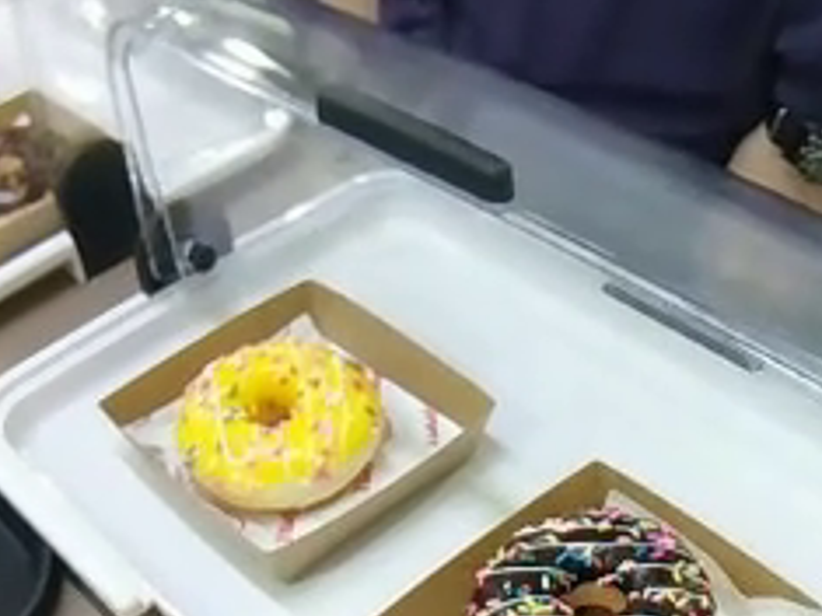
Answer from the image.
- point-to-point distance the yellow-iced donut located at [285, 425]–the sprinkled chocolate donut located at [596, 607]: 0.168m
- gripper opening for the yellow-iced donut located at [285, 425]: 0.096m
